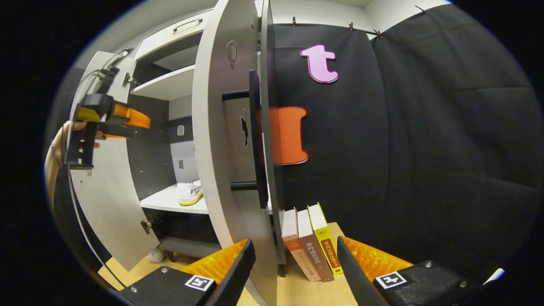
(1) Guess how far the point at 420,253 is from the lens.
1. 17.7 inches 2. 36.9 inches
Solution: 1.
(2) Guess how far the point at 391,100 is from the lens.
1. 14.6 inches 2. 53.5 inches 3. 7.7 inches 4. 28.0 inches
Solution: 4.
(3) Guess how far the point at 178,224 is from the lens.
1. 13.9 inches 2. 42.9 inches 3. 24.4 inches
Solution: 3.
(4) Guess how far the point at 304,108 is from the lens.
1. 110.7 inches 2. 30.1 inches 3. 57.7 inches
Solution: 2.
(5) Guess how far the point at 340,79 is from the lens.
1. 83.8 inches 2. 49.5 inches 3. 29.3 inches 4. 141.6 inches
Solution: 3.
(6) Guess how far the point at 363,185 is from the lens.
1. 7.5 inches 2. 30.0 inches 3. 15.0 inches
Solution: 2.
